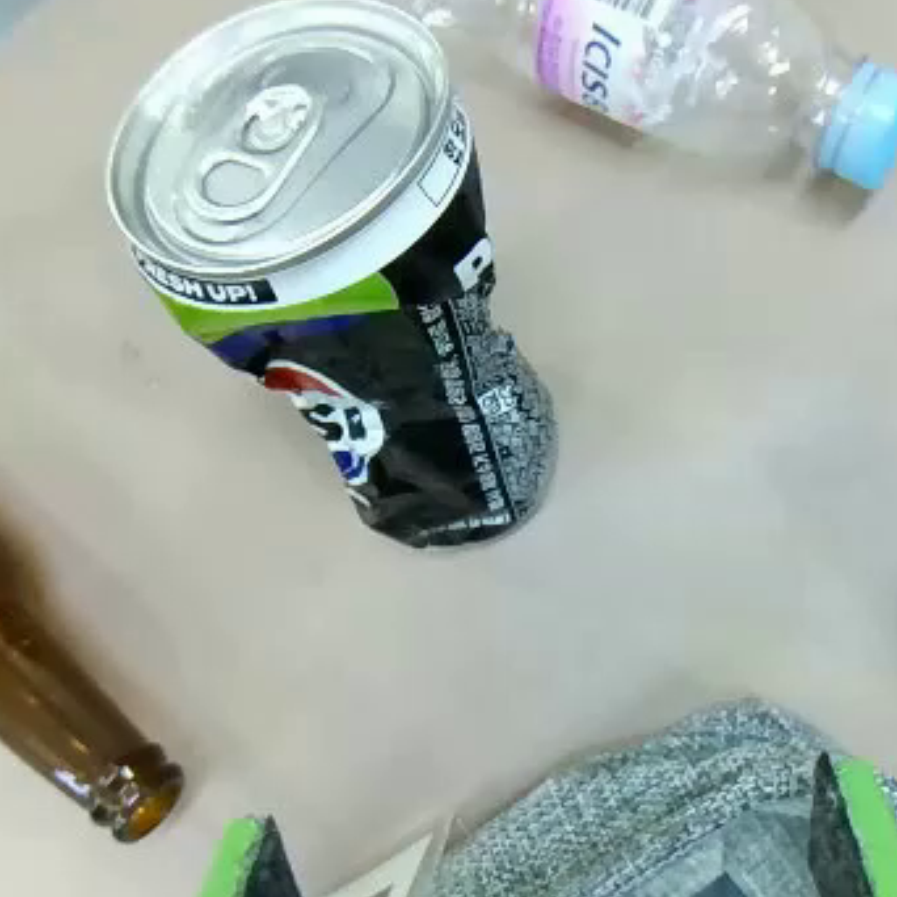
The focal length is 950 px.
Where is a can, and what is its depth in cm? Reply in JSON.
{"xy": [292, 163], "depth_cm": 12.2}
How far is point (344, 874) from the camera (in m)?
0.245
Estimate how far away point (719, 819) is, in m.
0.161
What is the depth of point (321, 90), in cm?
12.4
